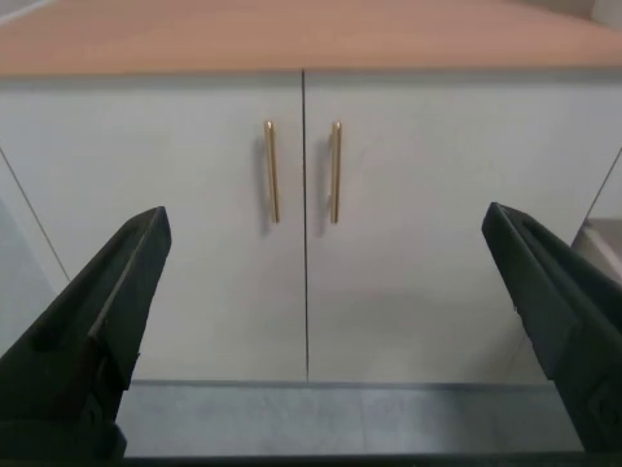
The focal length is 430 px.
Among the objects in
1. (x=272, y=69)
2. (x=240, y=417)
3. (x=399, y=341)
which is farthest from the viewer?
(x=240, y=417)

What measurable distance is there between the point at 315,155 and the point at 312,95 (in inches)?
3.12

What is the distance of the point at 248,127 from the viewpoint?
524 millimetres

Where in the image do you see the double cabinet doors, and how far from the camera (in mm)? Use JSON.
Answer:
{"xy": [299, 167], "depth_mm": 561}

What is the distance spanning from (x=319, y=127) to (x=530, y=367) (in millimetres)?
677

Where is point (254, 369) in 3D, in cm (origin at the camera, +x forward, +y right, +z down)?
(86.3, -11.8, 28.1)

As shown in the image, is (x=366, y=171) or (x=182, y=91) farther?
(x=366, y=171)

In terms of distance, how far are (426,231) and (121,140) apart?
44.2cm

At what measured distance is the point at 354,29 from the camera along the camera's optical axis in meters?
0.57

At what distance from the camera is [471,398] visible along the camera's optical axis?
3.194 ft

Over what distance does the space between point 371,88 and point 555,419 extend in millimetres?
876

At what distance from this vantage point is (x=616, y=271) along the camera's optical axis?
57.4 cm

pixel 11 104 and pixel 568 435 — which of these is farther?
pixel 568 435

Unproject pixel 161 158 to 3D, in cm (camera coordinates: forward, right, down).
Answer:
(55.0, -19.8, -9.8)

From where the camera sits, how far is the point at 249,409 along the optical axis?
0.95 meters

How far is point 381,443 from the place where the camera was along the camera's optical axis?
2.941 ft

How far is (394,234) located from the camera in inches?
24.96

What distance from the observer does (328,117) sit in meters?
0.52
